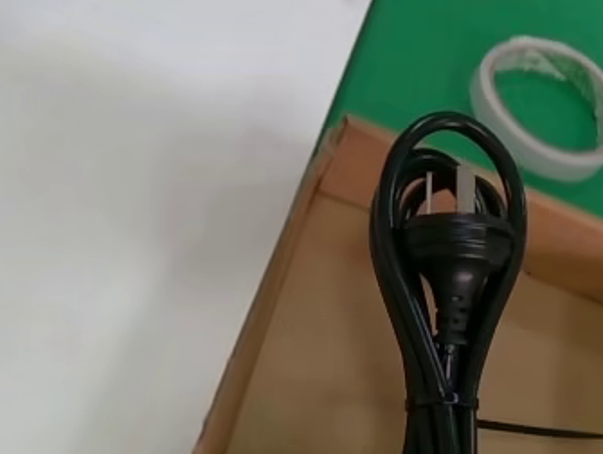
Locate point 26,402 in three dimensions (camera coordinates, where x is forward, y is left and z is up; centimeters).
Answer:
(26.3, 9.7, -6.3)

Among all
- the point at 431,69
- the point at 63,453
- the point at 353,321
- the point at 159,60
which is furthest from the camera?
the point at 431,69

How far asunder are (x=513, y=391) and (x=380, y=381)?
0.213ft

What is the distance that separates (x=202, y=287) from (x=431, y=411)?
0.553 feet

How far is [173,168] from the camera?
325 mm

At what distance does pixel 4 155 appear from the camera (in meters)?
0.310

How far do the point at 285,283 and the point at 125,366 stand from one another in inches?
2.88

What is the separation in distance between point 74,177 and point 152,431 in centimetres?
11.2

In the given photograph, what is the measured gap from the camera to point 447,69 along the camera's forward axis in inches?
15.68

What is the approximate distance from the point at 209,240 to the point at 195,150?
0.150 feet

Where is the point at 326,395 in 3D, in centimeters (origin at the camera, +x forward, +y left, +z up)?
(28.8, -1.0, -6.9)

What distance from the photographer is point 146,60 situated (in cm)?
35.0

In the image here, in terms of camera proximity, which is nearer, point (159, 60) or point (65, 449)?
point (65, 449)

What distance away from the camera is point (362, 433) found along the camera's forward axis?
11.14 inches

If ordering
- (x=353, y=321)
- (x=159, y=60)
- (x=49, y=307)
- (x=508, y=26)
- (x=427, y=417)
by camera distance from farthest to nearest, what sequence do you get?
(x=508, y=26) → (x=159, y=60) → (x=353, y=321) → (x=49, y=307) → (x=427, y=417)

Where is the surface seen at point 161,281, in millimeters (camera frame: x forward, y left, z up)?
(297, 56, -23)

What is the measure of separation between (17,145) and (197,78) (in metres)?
0.086

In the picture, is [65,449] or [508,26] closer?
[65,449]

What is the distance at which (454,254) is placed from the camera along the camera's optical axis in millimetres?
155

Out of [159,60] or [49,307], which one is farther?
[159,60]

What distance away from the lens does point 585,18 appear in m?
0.453

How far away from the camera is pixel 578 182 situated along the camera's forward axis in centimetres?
38.2

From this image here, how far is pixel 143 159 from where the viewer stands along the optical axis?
0.324m
